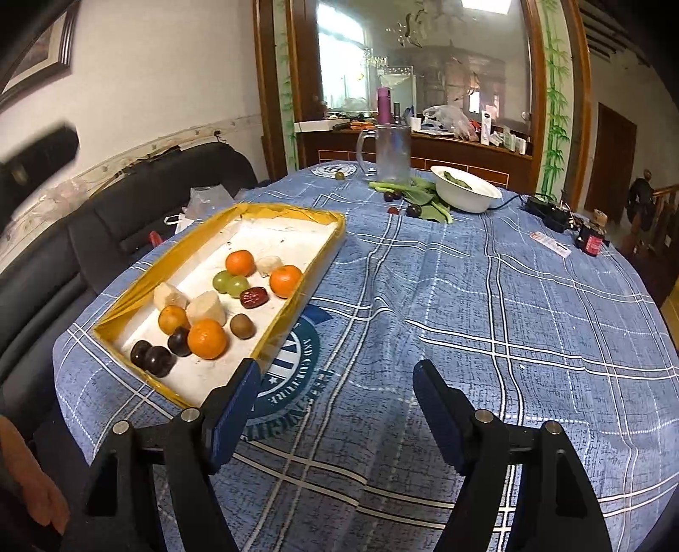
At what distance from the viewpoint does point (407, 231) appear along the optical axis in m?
0.368

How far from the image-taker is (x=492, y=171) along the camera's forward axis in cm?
90.6

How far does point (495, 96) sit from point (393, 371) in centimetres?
162.1

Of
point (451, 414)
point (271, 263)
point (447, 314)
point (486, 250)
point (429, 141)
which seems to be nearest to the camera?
point (451, 414)

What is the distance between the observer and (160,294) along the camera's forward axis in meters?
0.238

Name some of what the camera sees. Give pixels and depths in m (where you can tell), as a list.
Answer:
- white bowl (465, 193): 0.389 m
- glass mug (393, 153)
- black sofa (140, 204): 0.809 m
- green grape (237, 286): 0.263 m
- brown kiwi (242, 326): 0.216 m
- small bottle (592, 240)

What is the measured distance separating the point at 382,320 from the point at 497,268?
0.193 meters

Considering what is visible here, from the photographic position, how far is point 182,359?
0.675ft

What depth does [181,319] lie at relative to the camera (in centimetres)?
22.2

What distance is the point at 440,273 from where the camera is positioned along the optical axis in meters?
0.284

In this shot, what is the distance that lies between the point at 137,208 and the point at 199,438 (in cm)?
113.1

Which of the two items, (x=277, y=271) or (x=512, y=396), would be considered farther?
(x=277, y=271)

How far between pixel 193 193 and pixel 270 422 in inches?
35.94

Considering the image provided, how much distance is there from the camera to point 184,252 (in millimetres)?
300

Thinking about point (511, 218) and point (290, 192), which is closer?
point (511, 218)

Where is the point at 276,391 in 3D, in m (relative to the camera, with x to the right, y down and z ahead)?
(-0.045, 0.074, 0.184)

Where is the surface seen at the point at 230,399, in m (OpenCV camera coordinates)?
(-0.036, 0.036, 0.079)

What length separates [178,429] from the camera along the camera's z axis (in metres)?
0.061
